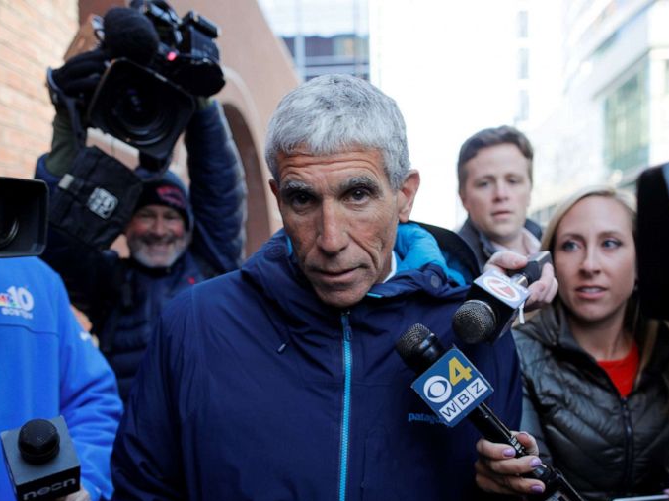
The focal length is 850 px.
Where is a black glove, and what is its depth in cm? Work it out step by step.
Pixel: (79, 76)
Endpoints: (53, 100), (105, 52)
Size in pixels = √((105 − 53)² + (100 − 52)²) = 71 px
Real size ≈ 10.7 cm
Depth = focal length × real size / size in pixels = 850 × 10.7 / 71 = 128.1 cm
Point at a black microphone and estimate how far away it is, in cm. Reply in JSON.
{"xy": [493, 430], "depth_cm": 84.4}
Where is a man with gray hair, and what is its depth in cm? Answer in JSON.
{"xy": [314, 426], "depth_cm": 87.8}
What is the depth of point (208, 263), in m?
1.679
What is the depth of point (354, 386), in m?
0.888
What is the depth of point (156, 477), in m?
0.911
